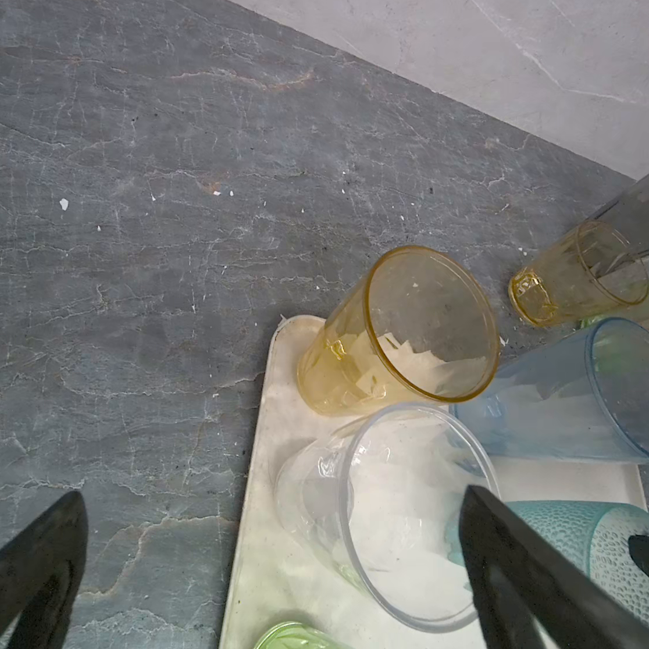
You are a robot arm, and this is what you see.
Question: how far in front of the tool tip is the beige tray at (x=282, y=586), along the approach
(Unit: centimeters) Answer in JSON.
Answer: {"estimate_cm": 9.1}

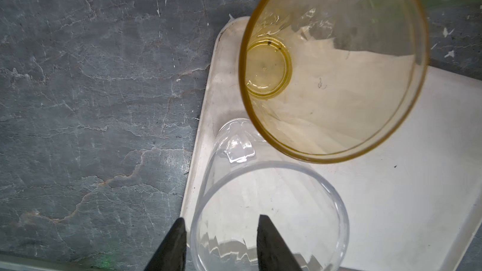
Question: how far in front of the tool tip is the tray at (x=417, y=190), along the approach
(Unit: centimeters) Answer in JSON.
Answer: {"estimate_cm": 12.9}

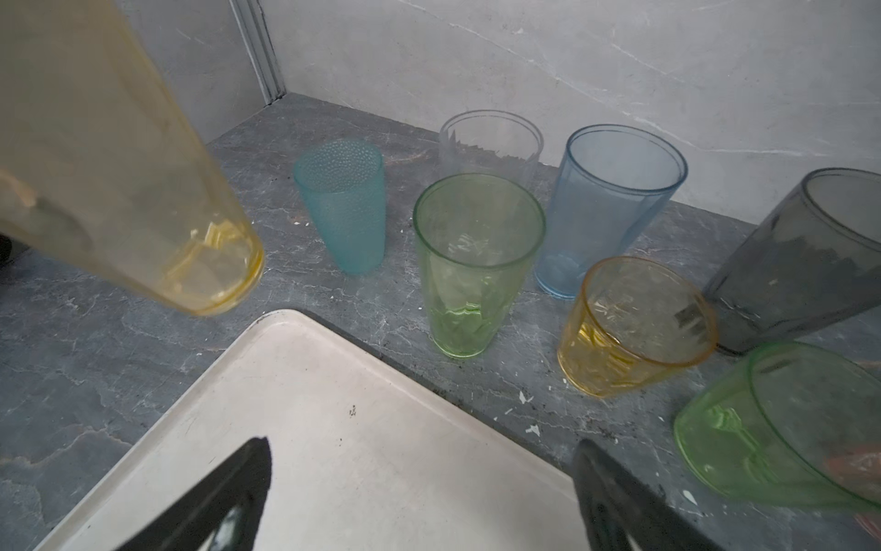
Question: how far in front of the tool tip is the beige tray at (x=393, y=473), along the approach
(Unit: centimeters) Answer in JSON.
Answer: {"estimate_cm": 8.3}

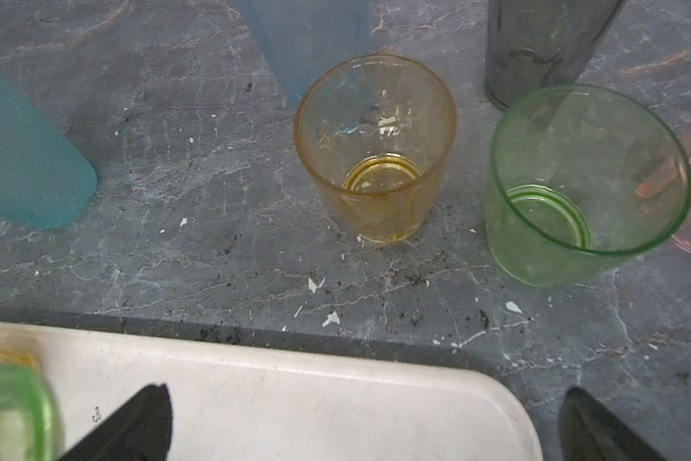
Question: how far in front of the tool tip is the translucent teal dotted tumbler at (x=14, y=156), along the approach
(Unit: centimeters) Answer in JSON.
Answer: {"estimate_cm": 16.3}

